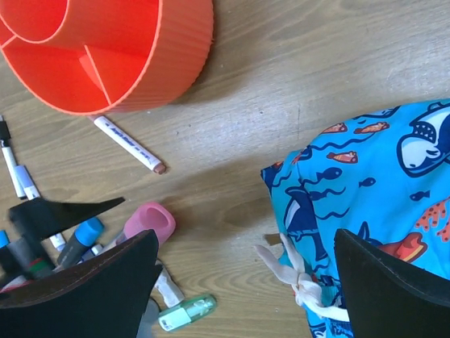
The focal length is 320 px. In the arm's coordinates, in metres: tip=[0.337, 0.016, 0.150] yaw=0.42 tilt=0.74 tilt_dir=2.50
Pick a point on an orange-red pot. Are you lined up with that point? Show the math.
Orange-red pot: at (175, 57)
Spot straight below the gripper: (301, 192)
Offset right in the image: about -0.081 m
Offset up in the image: about 0.095 m
Image right, in the arm's axes = (cos(yaw), sin(yaw)) = (cos(0.42), sin(0.42)) = (0.913, 0.408)
Image up, in the arm's axes = (-sin(yaw), cos(yaw)) = (-0.408, 0.913)
Move = offset right * image right + offset up * image up = -0.081 * (0.913, 0.408) + 0.095 * (-0.408, 0.913) = (-0.113, 0.054) m
Goal = tip + move = (0.337, 0.016) + (-0.113, 0.054) = (0.224, 0.070) m
Length of the move = sqrt((-0.113)^2 + 0.054^2) = 0.125 m
Lined up (within 0.02 m)? 0.125 >= 0.02, so no
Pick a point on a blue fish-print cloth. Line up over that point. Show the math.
Blue fish-print cloth: at (415, 185)
Spot straight below the gripper: (301, 192)
Offset right in the image: about 0.077 m
Offset up in the image: about 0.011 m
Image right, in the arm's axes = (cos(yaw), sin(yaw)) = (cos(0.42), sin(0.42)) = (0.913, 0.408)
Image up, in the arm's axes = (-sin(yaw), cos(yaw)) = (-0.408, 0.913)
Move = offset right * image right + offset up * image up = 0.077 * (0.913, 0.408) + 0.011 * (-0.408, 0.913) = (0.066, 0.041) m
Goal = tip + move = (0.337, 0.016) + (0.066, 0.041) = (0.403, 0.057) m
Length of the move = sqrt(0.066^2 + 0.041^2) = 0.078 m
Lined up before moving (within 0.02 m)? 0.078 >= 0.02, so no
